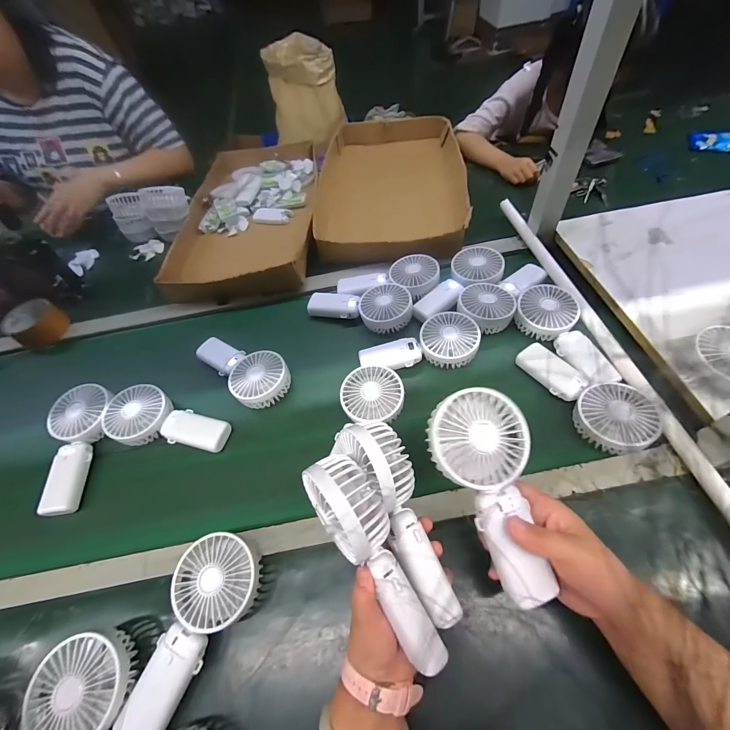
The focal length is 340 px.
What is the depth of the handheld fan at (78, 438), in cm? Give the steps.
Edge pixels: (84, 384), (57, 515)
True size ~ 19.5 cm
Apparent size = sqrt((84 - 57)**2 + (515 - 384)**2) = 134 px
Depth = focal length * true size / apparent size = 340 * 19.5 / 134 = 49.5 cm
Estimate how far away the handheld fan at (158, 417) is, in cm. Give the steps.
Edge pixels: (102, 417), (231, 428)
True size ~ 19.4 cm
Apparent size = sqrt((231 - 102)**2 + (428 - 417)**2) = 129 px
Depth = focal length * true size / apparent size = 340 * 19.4 / 129 = 51.1 cm
